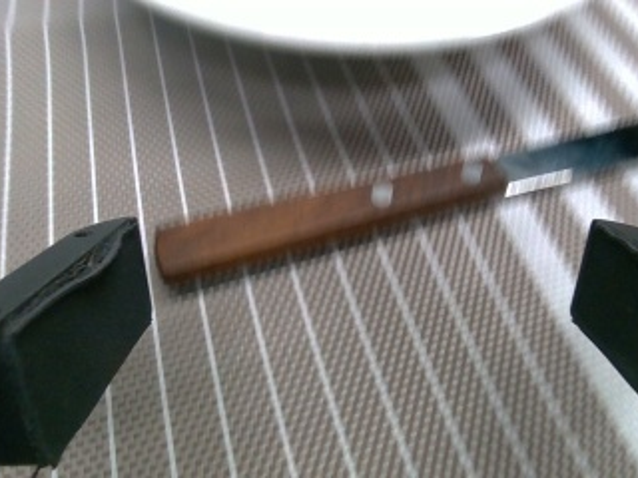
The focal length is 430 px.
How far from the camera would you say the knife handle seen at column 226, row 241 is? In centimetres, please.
Somewhere near 12 cm.
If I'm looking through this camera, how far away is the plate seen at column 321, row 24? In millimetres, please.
Somewhere near 118 mm.
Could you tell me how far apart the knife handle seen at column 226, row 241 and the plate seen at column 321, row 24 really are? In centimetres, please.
It comes to 6 cm.
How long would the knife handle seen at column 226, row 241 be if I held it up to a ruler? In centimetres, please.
Around 10 cm, longest side.
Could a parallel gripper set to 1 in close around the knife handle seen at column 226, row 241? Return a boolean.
true
